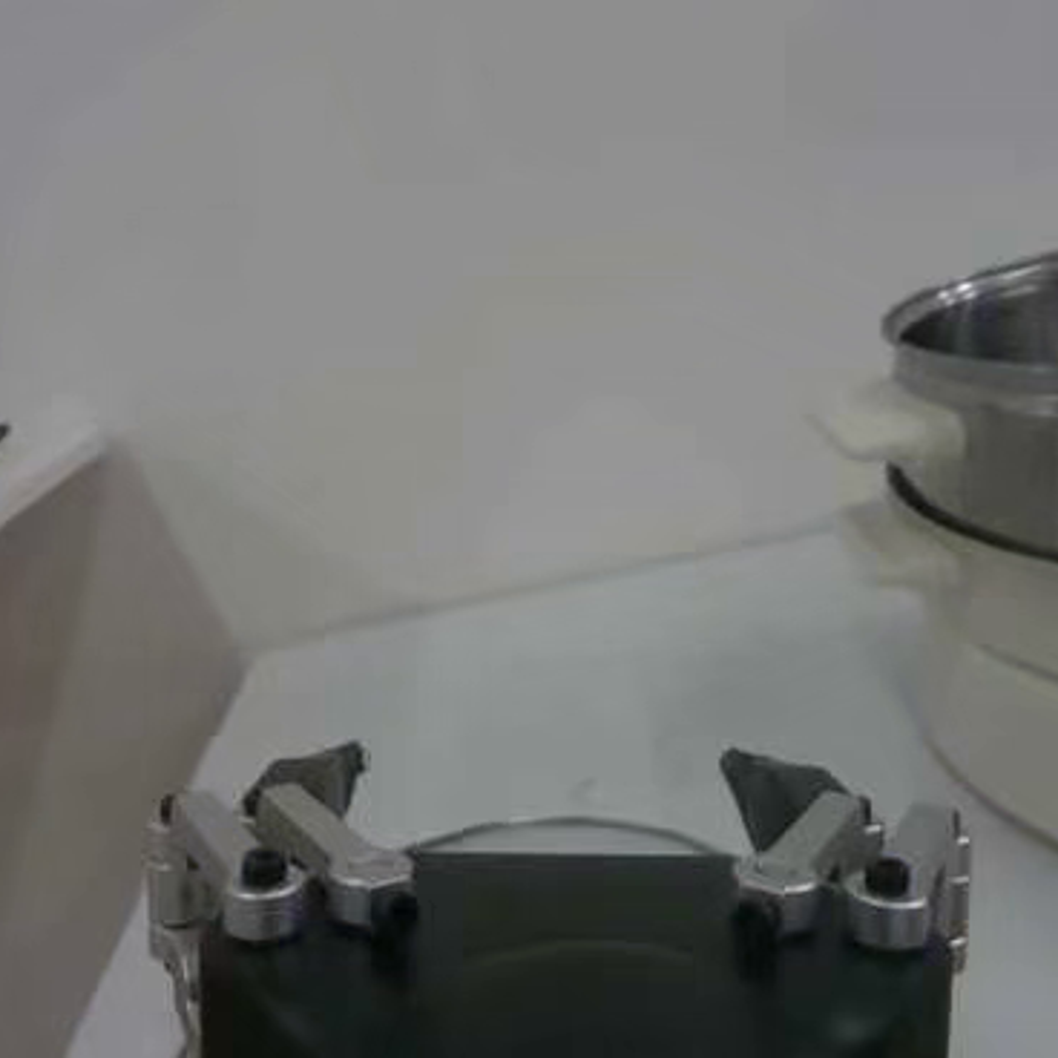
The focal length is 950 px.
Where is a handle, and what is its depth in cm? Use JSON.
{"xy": [884, 424], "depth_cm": 40.5}
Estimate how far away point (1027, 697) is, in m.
0.399
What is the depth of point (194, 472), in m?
0.740
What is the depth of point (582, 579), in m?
0.771
